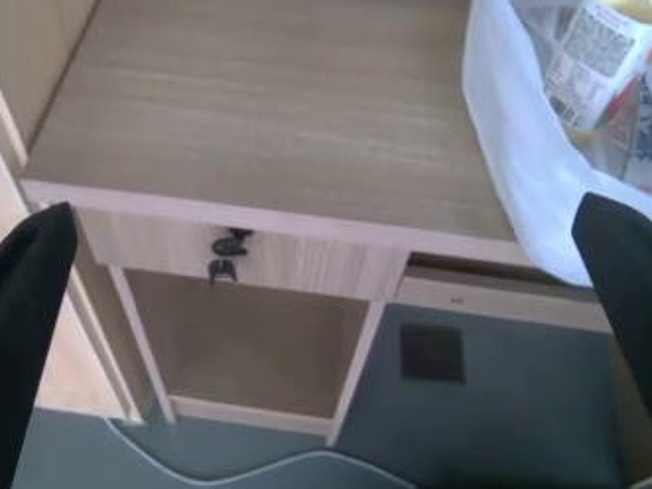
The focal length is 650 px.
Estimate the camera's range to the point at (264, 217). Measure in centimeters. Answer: 49.5 cm.
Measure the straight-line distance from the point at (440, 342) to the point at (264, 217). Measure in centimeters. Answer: 79.7 cm
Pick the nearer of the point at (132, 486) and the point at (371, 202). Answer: The nearer one is the point at (371, 202).
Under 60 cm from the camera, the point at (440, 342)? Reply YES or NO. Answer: NO.
